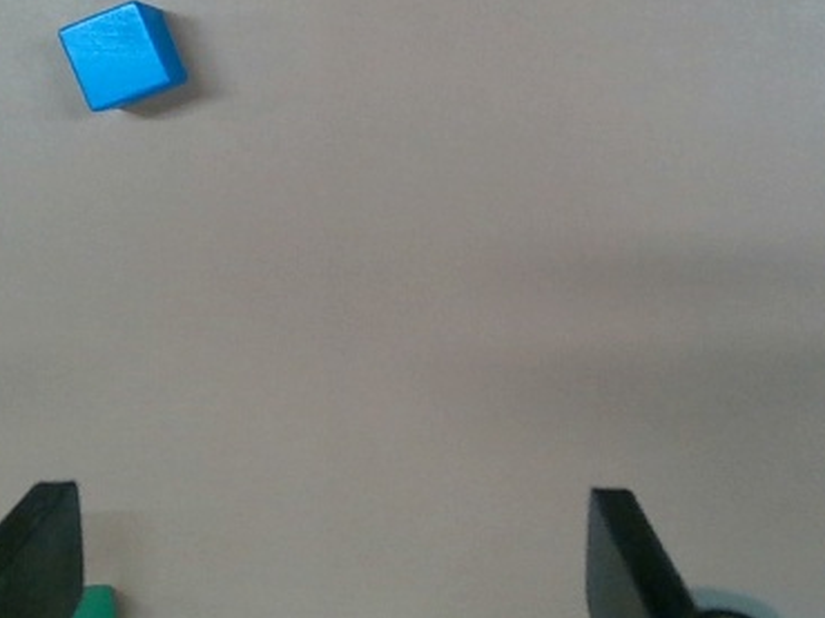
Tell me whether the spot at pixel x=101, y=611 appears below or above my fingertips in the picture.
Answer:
Below
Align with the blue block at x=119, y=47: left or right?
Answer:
Left
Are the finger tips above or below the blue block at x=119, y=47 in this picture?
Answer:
Below
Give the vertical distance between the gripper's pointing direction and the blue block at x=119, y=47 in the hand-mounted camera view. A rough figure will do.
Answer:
10 cm up
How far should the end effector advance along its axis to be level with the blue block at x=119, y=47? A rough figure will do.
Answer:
About 33 cm
